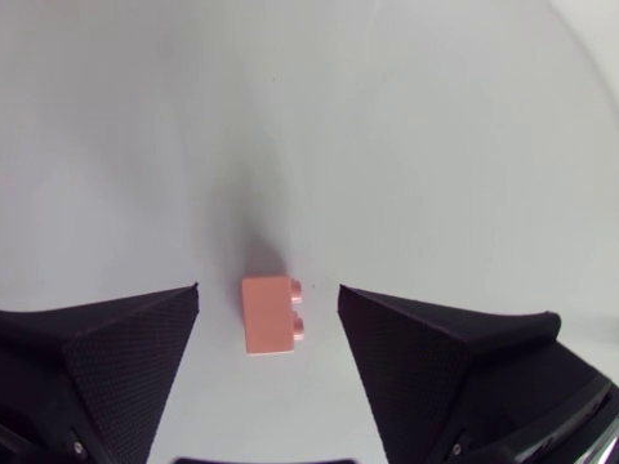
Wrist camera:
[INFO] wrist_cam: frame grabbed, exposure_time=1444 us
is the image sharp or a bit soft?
It's a bit soft and slightly grainy, but the main shapes are easy to make out.
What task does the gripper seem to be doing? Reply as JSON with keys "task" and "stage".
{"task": "pick up the toy brick", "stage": "fingers open, not yet grasping"}
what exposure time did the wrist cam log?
The log gives an exposure time of 1444 us.
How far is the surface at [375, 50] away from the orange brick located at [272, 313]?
170mm.
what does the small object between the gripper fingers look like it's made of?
Plastic, by the look of it
